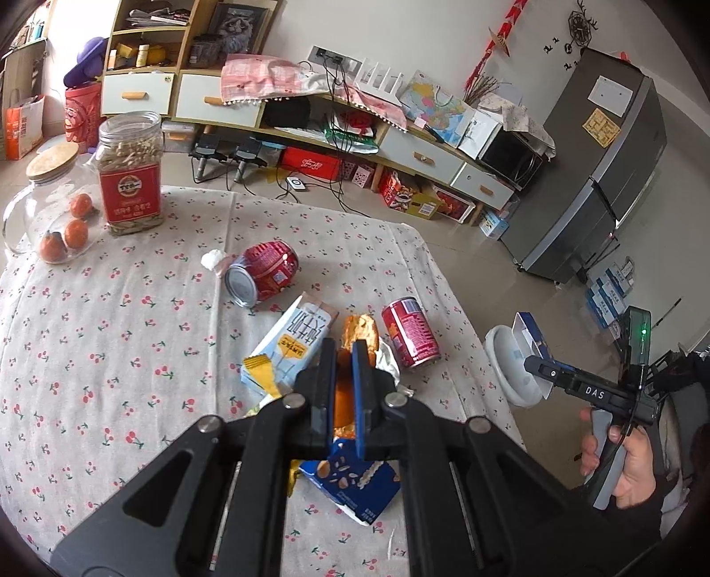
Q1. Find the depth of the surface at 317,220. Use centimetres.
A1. 45.6 cm

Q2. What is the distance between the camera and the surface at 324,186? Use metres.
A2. 1.217 m

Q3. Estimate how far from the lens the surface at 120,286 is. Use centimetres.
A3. 23.6 cm

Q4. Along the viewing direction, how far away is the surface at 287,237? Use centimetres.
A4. 40.2 cm

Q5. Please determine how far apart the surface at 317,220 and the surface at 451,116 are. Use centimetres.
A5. 127.0 cm

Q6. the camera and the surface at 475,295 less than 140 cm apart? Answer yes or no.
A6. Yes

